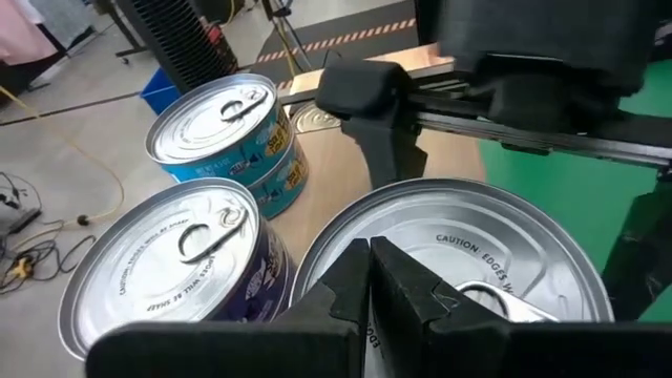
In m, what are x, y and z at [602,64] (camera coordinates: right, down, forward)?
(0.081, -0.039, 0.103)

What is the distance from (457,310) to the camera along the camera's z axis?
0.061m

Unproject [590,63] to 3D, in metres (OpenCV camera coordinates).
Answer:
(0.078, -0.040, 0.104)

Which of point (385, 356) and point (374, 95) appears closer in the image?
point (385, 356)

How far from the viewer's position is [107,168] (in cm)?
197.6

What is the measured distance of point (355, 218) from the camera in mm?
121

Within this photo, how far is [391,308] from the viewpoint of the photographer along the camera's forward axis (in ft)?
0.257

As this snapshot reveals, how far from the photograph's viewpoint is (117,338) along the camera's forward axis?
3.5 centimetres

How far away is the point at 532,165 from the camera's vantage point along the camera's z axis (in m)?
0.319

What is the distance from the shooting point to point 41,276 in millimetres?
1601

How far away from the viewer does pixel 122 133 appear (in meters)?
2.166

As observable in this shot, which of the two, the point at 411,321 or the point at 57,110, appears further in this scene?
the point at 57,110

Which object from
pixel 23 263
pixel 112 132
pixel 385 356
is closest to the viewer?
pixel 385 356

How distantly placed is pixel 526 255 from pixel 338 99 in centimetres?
9.0

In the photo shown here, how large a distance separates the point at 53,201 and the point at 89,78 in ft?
4.632

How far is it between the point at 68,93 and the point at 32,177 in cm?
97.4

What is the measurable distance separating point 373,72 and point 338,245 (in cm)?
6.7
